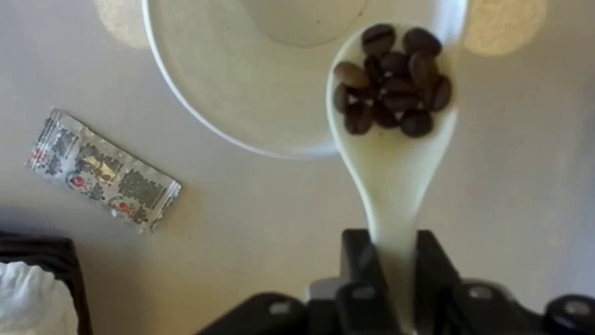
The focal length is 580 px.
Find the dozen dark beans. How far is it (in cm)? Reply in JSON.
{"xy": [400, 91], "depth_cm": 15.6}
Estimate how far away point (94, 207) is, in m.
0.32
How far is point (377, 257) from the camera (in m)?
0.15
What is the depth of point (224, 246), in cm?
32.5
